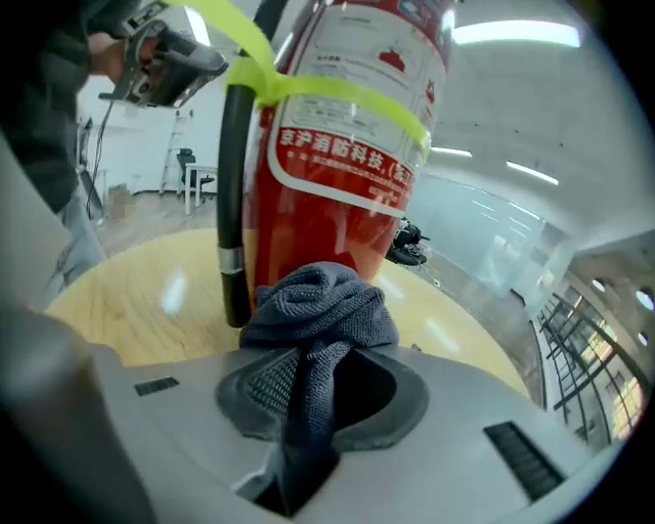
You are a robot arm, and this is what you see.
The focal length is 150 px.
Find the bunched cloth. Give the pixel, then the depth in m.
(319, 312), 0.08 m
